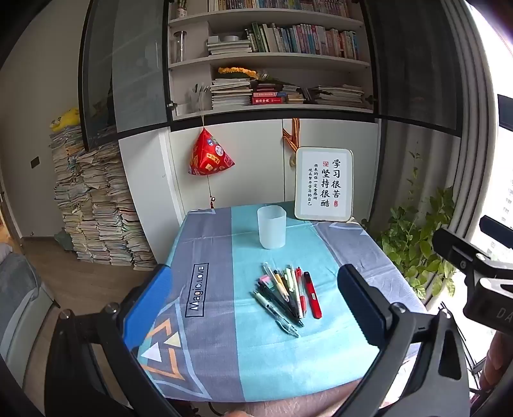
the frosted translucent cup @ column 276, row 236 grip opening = 6.9 centimeters
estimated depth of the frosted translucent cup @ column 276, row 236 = 49.8 centimeters
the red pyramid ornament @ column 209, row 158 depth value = 72.7 centimeters
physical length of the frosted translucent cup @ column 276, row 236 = 11.6 centimeters
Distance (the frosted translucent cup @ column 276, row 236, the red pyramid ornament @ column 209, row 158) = 42.3 centimeters
